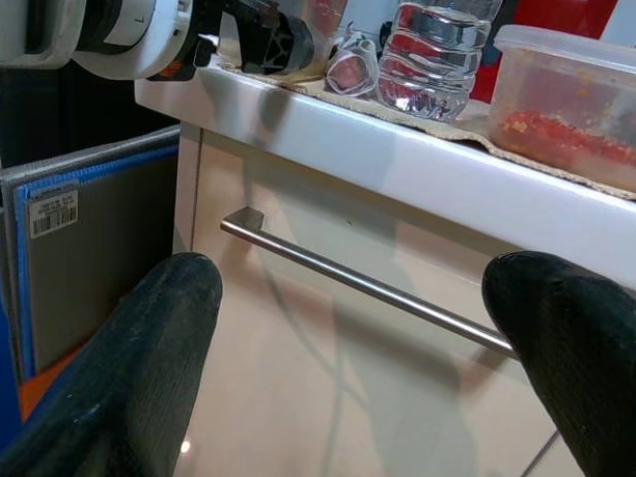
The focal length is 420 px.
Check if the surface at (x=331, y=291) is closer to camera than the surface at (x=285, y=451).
Yep.
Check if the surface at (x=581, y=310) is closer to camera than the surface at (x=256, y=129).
Yep.
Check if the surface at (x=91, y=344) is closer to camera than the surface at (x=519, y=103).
Yep.
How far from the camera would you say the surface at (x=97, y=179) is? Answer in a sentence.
The camera is 11.3 in from the surface at (x=97, y=179).
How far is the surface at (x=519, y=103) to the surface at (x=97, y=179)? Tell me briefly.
Roughly 10.5 in.
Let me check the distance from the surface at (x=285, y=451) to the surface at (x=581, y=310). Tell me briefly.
Somewhere around 13.1 in.
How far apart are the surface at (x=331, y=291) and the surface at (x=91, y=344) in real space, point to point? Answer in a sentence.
That's roughly 8.3 in.
